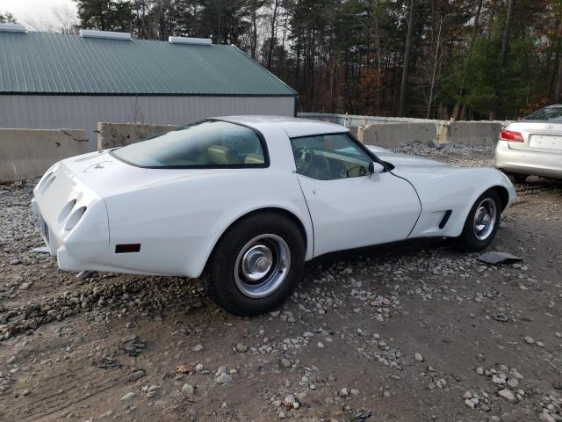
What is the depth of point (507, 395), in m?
2.588
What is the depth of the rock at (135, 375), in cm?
257.6
